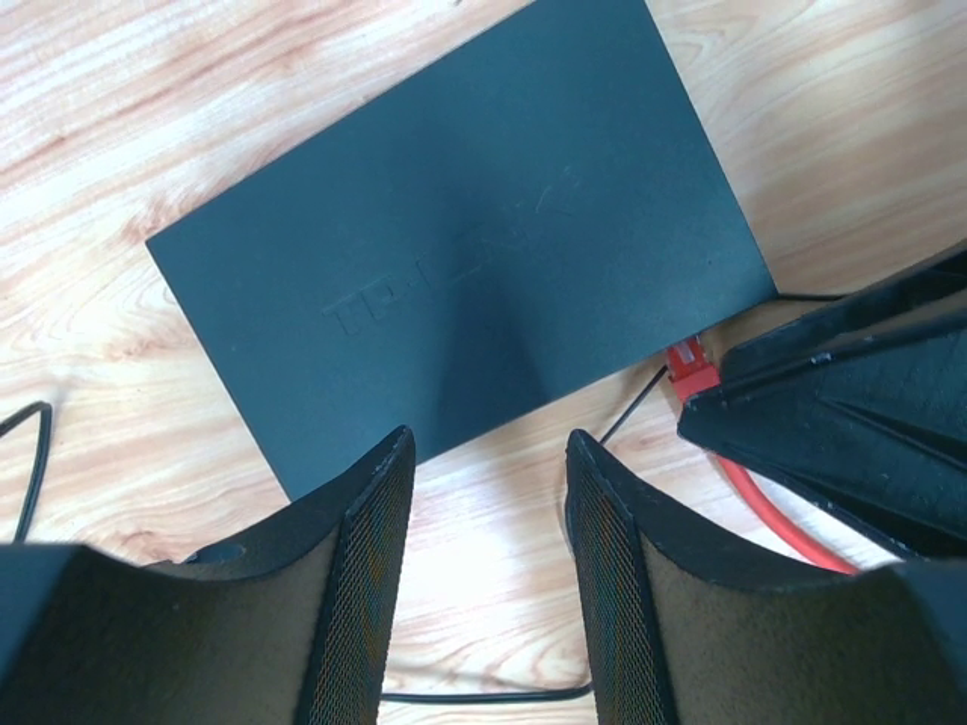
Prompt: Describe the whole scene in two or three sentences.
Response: A dark, flat rectangular box lies at an angle on a light surface with a wood-grain pattern. A red cable with a red plug is at one of its edges, and thin black cables lie around it. Dark gripper parts reach into view from the bottom and right.

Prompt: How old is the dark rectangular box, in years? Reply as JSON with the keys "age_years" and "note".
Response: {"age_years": null, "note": "The age of the box can't be told from the photo."}

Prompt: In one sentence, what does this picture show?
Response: It shows a robot gripper's view of a dark rectangular box with a red cable at its edge, on a wood-grain surface.

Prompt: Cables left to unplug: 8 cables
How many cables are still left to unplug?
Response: There are 8 cables left to unplug.

Prompt: how far in front of the tool tip is the black switch located at (454, 257), along the approach
Tell me briefly.
Response: Something like 2.0 in.

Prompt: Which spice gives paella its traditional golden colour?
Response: Saffron

Prompt: Where does the black switch located at (454, 257) sit laterally compared with the fingertips? Tell me briefly.
Response: Probably 0.4 in to the left.

